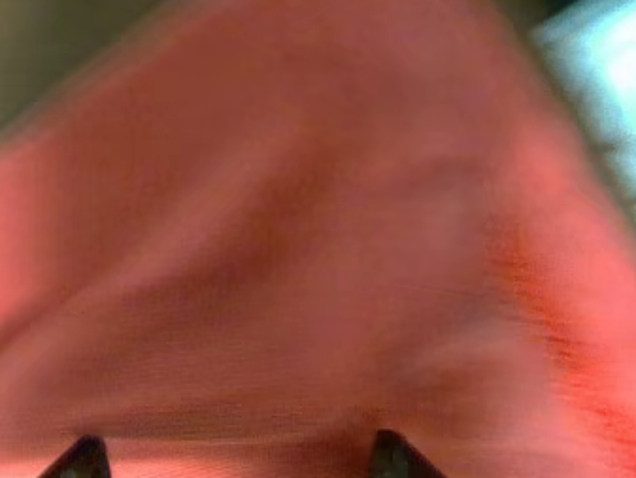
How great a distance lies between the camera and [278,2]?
0.309 feet

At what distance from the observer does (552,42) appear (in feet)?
0.301

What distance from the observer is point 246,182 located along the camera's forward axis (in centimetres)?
9.7

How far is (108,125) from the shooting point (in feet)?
0.324

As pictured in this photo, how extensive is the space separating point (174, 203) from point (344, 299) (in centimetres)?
3.2

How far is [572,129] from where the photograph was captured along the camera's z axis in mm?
93

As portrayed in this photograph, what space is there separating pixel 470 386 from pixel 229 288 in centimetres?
4.1

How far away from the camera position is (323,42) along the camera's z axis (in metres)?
0.094

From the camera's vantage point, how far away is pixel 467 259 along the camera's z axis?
96 mm

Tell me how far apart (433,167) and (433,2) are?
24 mm

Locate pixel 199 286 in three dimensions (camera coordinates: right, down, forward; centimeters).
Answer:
(-2.0, 0.8, 10.0)

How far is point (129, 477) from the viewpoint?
0.345 ft

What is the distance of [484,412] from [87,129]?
7.9cm

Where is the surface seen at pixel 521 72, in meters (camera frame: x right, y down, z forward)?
(0.029, -0.024, 0.093)

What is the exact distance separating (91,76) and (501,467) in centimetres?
9.1

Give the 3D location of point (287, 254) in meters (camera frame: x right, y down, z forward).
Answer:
(-0.005, 0.002, 0.098)

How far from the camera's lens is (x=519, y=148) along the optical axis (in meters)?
0.094
